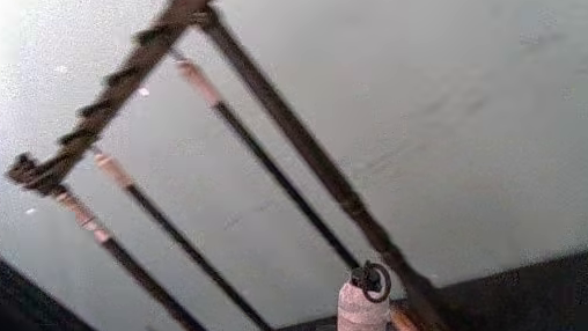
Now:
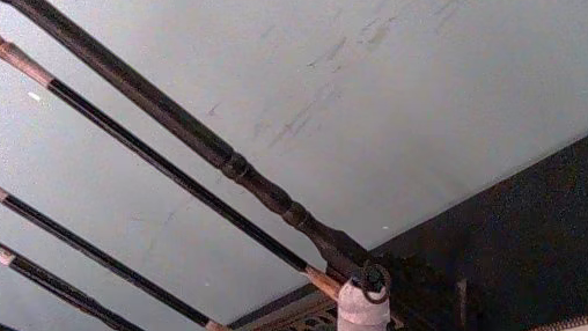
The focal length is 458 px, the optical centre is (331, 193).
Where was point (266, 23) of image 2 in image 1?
[377, 71]
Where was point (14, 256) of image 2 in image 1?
[110, 234]
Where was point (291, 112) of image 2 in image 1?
[377, 153]
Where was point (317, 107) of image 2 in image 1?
[404, 153]
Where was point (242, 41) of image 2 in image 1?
[350, 82]
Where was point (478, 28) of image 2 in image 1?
[575, 114]
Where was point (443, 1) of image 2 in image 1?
[548, 85]
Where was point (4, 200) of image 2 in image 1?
[126, 186]
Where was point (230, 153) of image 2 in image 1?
[350, 191]
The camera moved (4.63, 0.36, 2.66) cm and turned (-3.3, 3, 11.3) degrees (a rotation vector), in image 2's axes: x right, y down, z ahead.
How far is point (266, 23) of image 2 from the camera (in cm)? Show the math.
Match in image 1: (377, 71)
Lens distortion: small
Corrected for the turn = (377, 71) rotated by (3.3, -3, -11.3) degrees = (326, 38)
Disparity in x = 326 - 266 = 60 px
Pixels from centre = 326 - 331 = -5 px
Depth = (focal length * move right - pixels from centre * move ahead) / disparity = (458 * 4.63 - (-5) * 2.66) / 60 = (2120.54 - (-13.3)) / 60 = 2133.84 / 60 = 35.6 cm
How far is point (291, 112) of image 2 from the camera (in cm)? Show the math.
Match in image 1: (377, 153)
Lens distortion: small
Corrected for the turn = (377, 153) rotated by (3.3, -3, -11.3) degrees = (342, 121)
Disparity in x = 342 - 291 = 51 px
Pixels from centre = 342 - 331 = 11 px
Depth = (focal length * move right - pixels from centre * move ahead) / disparity = (458 * 4.63 - 11 * 2.66) / 51 = (2120.54 - 29.26) / 51 = 2091.28 / 51 = 41.0 cm
